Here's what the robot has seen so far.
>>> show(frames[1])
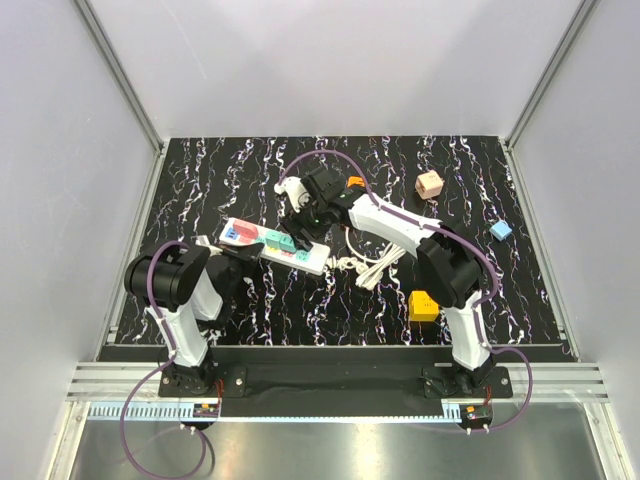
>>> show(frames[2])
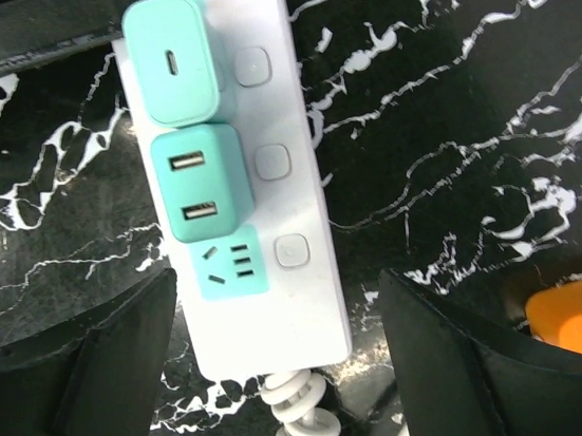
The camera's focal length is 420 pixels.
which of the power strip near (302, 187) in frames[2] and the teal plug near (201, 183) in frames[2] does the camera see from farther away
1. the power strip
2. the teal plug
1
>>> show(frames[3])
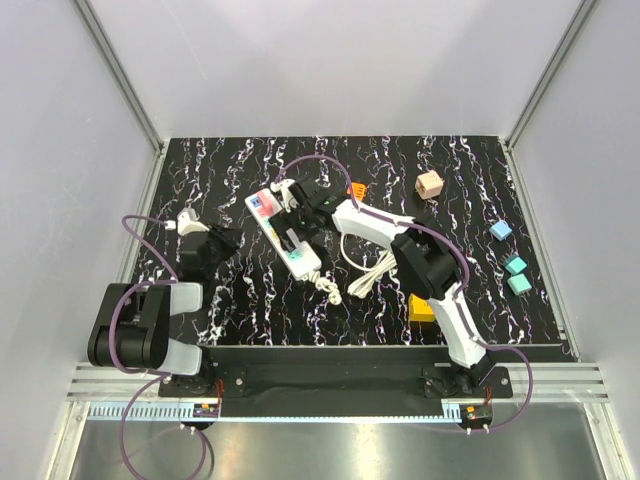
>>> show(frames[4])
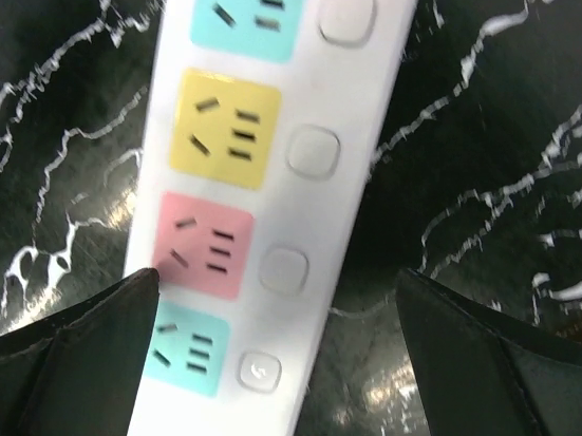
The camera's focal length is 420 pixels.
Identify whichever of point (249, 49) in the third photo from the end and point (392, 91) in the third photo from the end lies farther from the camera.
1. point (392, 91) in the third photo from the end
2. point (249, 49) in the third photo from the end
1
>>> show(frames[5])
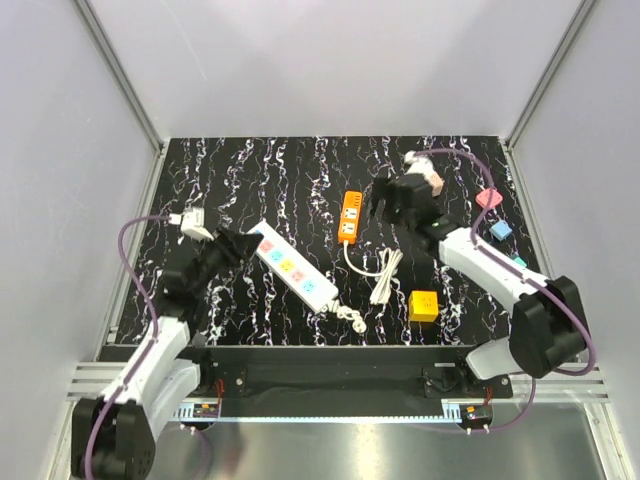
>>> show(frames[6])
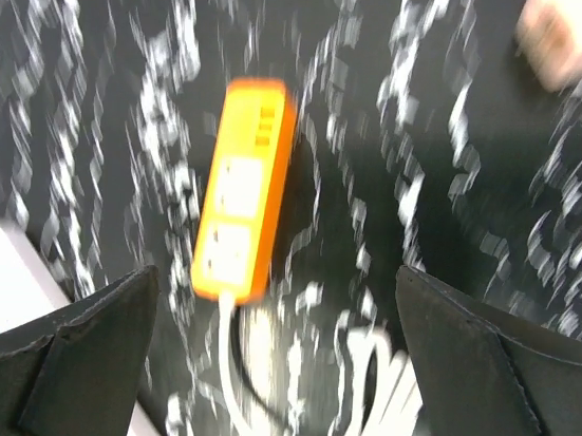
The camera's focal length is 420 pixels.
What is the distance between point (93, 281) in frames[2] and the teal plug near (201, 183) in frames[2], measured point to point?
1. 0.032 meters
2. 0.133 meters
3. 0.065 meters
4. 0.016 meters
2
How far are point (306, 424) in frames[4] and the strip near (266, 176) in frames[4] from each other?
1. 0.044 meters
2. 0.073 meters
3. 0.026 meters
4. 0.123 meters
4
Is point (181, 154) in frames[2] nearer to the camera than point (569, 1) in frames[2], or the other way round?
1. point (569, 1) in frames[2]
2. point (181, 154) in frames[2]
2
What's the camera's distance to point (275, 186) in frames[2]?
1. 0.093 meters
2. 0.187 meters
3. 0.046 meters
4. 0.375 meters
2
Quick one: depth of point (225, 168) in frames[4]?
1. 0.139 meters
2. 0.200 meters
1
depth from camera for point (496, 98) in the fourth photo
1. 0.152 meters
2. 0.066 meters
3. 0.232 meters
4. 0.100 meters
1
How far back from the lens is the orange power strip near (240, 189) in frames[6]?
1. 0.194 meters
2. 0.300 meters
2
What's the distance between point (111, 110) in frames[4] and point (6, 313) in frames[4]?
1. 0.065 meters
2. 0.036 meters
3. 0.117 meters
3
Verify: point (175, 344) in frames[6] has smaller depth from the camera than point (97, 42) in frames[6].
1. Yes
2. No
1
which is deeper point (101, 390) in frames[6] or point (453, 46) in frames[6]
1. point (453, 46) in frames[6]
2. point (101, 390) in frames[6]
1
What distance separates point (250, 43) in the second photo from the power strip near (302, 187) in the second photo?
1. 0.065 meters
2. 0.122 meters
1
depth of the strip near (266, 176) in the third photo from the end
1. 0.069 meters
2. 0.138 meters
2
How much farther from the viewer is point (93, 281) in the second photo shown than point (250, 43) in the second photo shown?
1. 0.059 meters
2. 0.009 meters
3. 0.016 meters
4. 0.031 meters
1
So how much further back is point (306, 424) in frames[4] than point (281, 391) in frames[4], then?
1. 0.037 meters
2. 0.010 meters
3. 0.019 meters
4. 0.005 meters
1
